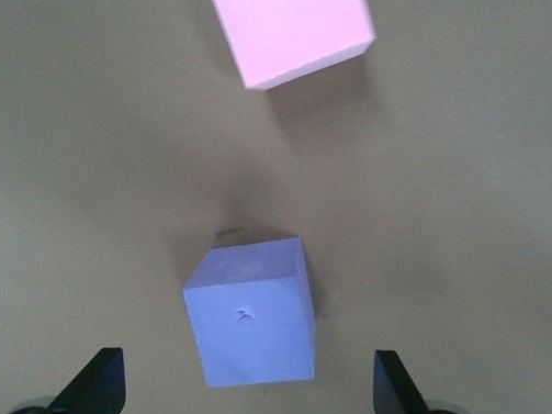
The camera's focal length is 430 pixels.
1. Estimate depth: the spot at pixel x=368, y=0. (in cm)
23
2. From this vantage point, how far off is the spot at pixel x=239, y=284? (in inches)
8
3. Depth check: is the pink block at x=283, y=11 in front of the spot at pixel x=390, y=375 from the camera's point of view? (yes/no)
No.
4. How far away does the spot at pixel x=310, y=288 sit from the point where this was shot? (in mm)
272
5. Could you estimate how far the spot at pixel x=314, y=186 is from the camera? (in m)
0.26
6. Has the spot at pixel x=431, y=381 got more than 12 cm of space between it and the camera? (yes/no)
Yes.
